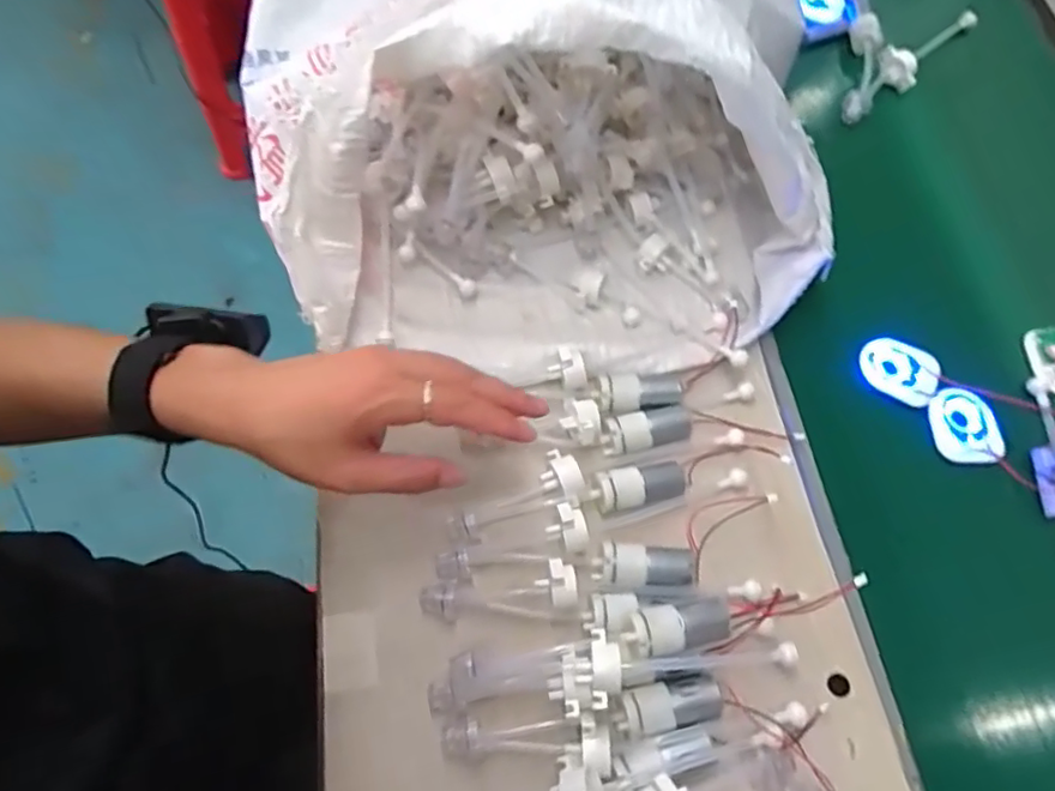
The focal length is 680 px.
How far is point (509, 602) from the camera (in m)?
0.408
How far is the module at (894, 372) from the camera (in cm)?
51.9
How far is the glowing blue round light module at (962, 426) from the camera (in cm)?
49.8
